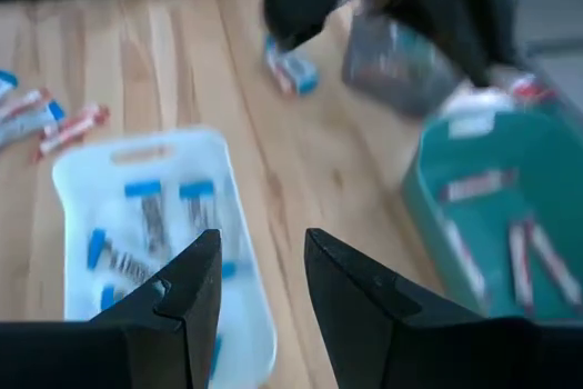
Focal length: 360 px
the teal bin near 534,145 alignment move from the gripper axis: right by 27.2 cm / down by 2.9 cm
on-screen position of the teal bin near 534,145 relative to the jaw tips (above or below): above
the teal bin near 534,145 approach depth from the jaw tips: 23.7 cm
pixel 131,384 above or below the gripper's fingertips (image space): below
